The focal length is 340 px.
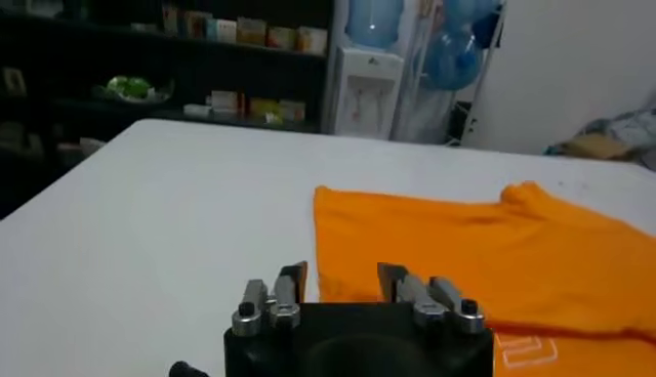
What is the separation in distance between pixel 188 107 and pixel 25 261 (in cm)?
162.0

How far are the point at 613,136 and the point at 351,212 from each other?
7.976ft

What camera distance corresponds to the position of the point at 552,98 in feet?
6.975

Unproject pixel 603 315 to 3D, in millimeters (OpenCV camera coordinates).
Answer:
(285, 129, 349)

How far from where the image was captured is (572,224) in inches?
20.15

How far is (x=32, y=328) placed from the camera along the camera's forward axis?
10.33 inches

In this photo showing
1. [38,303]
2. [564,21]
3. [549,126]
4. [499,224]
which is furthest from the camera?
[549,126]

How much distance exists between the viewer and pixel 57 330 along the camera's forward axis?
26.3 cm

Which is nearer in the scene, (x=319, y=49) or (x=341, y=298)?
(x=341, y=298)

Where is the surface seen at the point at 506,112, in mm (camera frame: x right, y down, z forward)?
(1126, -509, 2146)

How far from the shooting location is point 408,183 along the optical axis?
584 mm

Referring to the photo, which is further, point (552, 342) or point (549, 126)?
point (549, 126)

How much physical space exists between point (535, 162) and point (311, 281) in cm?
66.9

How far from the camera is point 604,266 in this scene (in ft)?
1.411

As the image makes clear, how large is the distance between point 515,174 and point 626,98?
2.199 metres

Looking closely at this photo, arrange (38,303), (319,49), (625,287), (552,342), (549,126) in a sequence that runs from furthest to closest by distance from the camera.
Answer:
(549,126) > (319,49) > (625,287) > (552,342) > (38,303)

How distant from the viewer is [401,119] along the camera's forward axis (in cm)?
211.6

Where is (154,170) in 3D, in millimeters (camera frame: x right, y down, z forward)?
(-269, -32, 509)

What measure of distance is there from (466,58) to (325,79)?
0.719 m

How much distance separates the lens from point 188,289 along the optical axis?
0.317 meters

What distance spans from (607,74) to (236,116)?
7.455 feet

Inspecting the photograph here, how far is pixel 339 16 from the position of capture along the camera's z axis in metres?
1.774

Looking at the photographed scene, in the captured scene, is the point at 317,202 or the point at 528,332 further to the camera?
the point at 317,202
